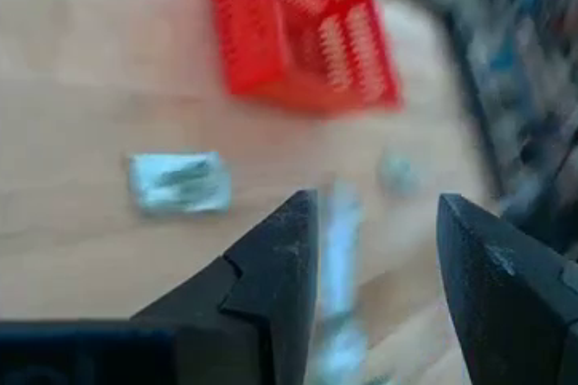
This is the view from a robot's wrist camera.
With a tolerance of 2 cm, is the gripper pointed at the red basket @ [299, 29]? no
